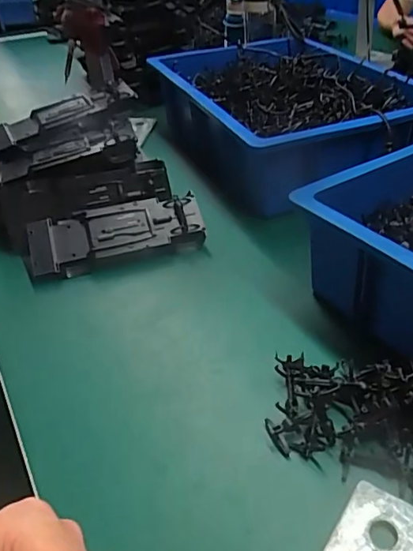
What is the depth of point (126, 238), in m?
0.57
